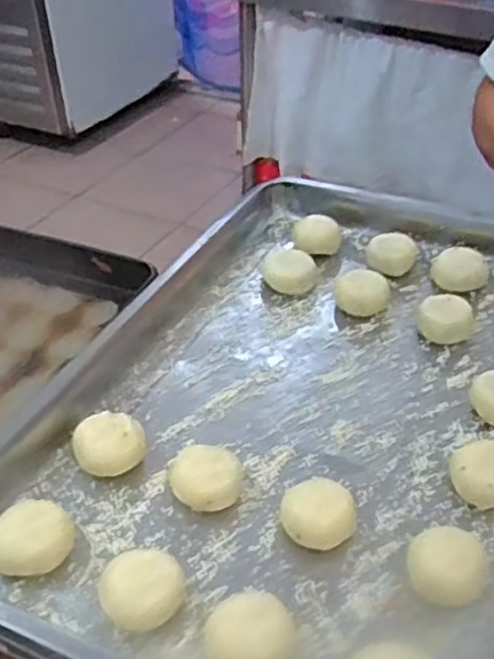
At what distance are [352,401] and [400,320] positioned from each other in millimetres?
130

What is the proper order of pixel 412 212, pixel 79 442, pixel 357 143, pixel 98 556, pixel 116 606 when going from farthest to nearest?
pixel 357 143, pixel 412 212, pixel 79 442, pixel 98 556, pixel 116 606

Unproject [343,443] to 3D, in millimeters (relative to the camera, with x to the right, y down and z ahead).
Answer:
(79, 93, 567)

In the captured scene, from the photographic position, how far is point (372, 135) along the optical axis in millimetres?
2178

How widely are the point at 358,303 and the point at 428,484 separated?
220mm

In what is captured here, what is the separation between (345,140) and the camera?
2253 millimetres

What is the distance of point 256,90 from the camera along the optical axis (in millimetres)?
2325

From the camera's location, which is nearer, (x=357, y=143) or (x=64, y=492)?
(x=64, y=492)

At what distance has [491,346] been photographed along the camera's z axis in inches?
25.85

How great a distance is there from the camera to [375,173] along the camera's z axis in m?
2.253

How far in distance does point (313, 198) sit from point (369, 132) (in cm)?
141.9

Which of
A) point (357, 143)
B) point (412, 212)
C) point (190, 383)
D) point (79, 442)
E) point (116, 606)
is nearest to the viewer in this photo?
point (116, 606)

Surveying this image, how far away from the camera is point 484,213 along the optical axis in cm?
202.3

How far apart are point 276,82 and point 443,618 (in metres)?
2.053

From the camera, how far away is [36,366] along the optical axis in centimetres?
83.7

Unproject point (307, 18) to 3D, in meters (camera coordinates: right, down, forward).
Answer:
(0.174, -0.875, 2.109)

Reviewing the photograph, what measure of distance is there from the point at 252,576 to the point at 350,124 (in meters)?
1.934

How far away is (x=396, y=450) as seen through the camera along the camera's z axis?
56.0 centimetres

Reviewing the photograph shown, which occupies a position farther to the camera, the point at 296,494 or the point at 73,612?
the point at 296,494

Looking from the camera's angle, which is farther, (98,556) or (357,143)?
(357,143)

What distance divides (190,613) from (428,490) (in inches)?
7.98

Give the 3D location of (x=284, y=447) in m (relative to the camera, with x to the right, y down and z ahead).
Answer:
(0.030, 0.096, 0.566)

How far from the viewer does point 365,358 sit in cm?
65.8
